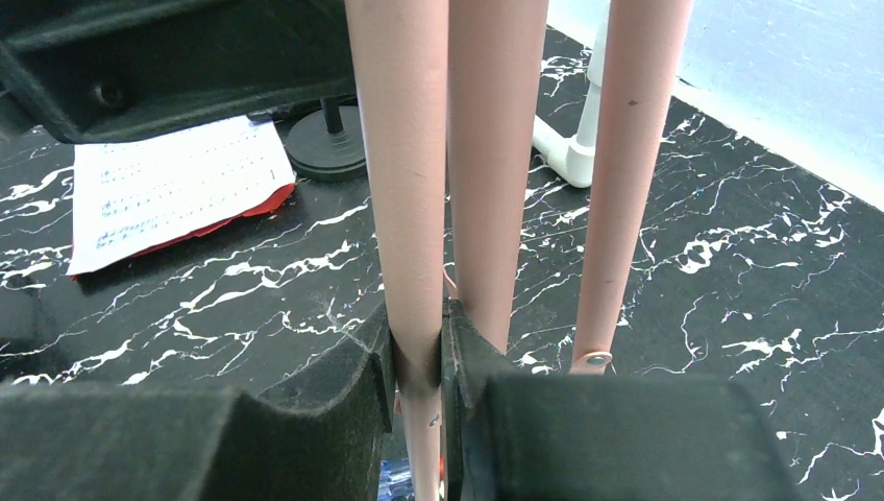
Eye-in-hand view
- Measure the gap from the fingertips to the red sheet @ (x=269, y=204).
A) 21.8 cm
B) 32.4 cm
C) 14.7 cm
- B
